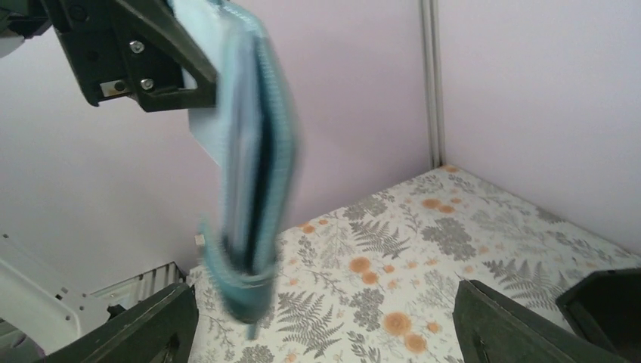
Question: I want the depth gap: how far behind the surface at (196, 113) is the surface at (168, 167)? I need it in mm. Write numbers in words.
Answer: four hundred seventy-four millimetres

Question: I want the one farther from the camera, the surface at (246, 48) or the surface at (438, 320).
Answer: the surface at (438, 320)

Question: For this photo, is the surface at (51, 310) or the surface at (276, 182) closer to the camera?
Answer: the surface at (276, 182)

